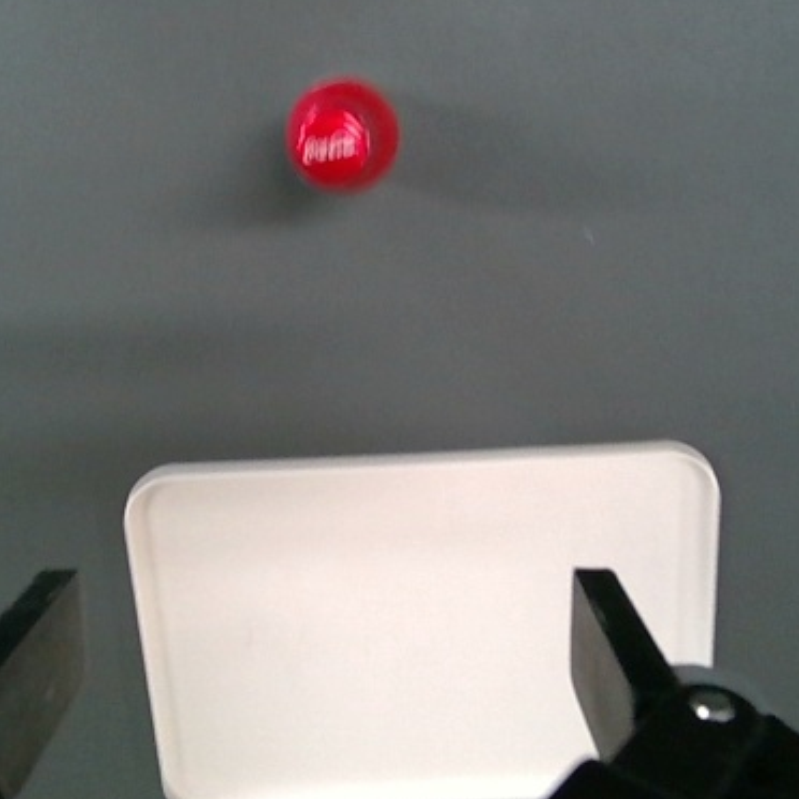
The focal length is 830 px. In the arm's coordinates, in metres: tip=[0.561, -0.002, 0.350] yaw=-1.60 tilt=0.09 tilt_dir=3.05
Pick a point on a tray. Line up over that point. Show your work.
Tray: at (426, 621)
Spot straight below the gripper: (359, 260)
Error right in the image ≈ 0.037 m
Error up in the image ≈ -0.243 m
Image right, in the arm's axes = (cos(yaw), sin(yaw)) = (cos(-1.60), sin(-1.60)) = (-0.029, -1.000)
Image up, in the arm's axes = (-sin(yaw), cos(yaw)) = (1.000, -0.029)
Move = error right · image right + error up · image up = 0.037 · (-0.029, -1.000) + (-0.243) · (1.000, -0.029) = (-0.244, -0.030) m
Goal = tip + move = (0.561, -0.002) + (-0.244, -0.030) = (0.317, -0.032) m
Distance to move = √((-0.244)² + (-0.030)²) = 0.246 m
Lined up before the move (within 0.02 m)? 0.246 ≥ 0.02, so no
